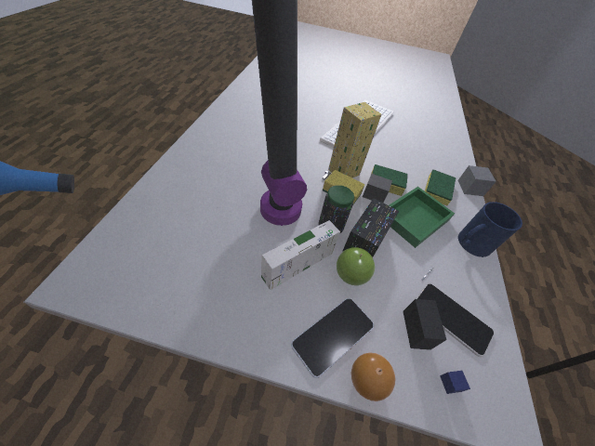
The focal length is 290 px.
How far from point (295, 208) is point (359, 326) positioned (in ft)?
1.01

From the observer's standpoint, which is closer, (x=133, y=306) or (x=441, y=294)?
(x=133, y=306)

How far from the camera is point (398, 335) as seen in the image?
0.57 metres

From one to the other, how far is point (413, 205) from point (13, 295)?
6.064 ft

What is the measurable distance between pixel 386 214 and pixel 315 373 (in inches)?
14.69

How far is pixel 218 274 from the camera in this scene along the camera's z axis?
2.012 ft

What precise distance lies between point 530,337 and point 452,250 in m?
1.33

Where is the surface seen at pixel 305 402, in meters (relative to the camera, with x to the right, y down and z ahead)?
(0.034, 0.782, 1.252)

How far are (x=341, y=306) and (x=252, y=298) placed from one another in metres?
0.18

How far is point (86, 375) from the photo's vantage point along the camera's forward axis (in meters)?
1.22

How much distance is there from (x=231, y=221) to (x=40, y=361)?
4.057 ft

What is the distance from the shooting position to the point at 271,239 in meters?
0.69

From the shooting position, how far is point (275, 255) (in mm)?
555

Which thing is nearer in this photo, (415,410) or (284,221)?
(415,410)

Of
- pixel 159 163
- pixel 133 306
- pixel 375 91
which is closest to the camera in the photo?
pixel 133 306

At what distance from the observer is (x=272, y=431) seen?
117.5 cm

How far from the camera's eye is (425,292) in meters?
0.63

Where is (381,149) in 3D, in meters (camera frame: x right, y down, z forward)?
(0.286, -0.251, 0.976)

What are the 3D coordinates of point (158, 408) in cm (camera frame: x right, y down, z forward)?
(-57.0, 76.1, 118.1)

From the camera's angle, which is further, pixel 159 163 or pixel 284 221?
pixel 159 163

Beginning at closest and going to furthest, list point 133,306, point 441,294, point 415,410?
point 415,410 → point 133,306 → point 441,294

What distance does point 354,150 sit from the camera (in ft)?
2.52

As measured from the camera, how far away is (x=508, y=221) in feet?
2.29
